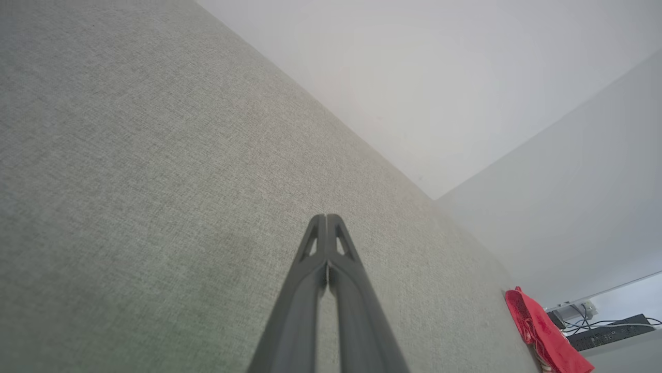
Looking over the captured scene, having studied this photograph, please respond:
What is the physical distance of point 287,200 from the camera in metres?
0.22

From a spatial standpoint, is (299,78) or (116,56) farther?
(299,78)

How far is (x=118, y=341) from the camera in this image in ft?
0.36

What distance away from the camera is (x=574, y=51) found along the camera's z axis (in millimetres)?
506

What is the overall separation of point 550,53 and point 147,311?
763 millimetres

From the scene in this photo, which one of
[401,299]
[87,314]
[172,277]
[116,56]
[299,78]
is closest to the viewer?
[87,314]

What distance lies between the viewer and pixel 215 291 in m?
0.14

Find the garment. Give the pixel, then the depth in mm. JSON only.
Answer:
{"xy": [543, 332], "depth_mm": 392}

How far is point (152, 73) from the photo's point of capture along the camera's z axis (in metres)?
0.21

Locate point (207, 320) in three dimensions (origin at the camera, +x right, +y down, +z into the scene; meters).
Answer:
(-0.067, 0.079, 0.134)

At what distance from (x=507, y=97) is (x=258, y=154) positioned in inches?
24.66

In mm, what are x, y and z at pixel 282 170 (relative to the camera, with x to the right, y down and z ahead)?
(-45, -6, 235)

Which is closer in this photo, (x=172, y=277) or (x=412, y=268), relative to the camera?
(x=172, y=277)

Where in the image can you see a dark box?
(605, 336)

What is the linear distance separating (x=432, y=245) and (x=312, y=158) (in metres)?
0.21

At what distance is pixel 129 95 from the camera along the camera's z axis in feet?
0.59

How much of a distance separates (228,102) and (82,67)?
109 mm

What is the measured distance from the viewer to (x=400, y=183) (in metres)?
0.41

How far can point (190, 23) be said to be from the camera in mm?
303
